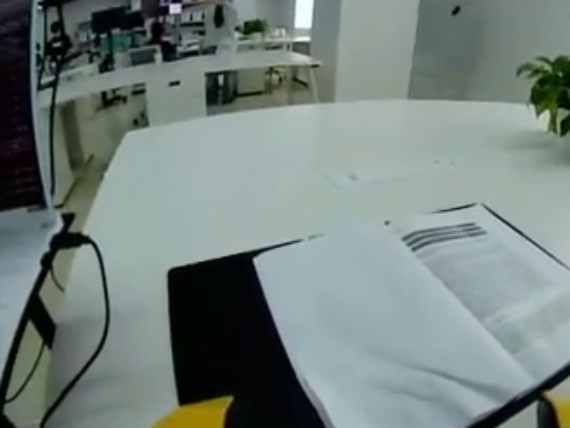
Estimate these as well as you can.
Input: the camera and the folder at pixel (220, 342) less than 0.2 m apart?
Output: no
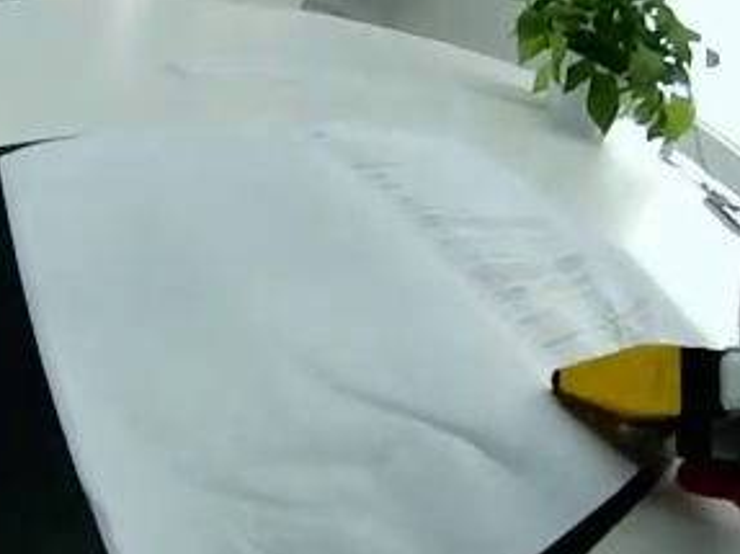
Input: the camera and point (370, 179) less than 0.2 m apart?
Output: no
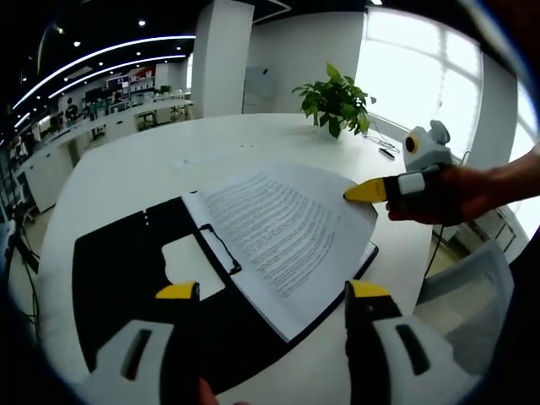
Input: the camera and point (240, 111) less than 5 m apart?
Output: yes
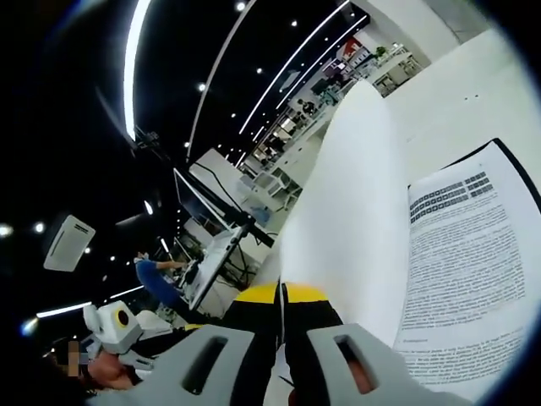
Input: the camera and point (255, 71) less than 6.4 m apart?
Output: yes
